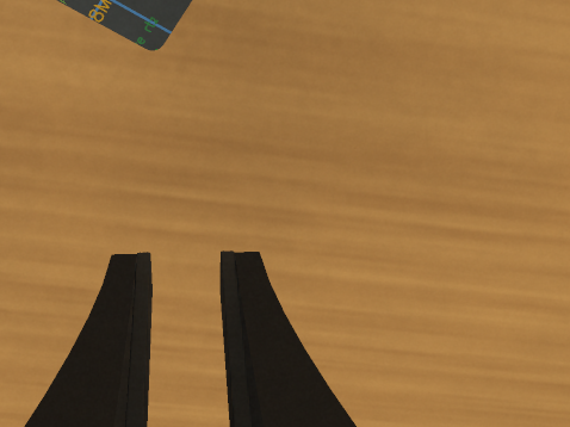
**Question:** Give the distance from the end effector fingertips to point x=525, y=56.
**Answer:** 0.135 m

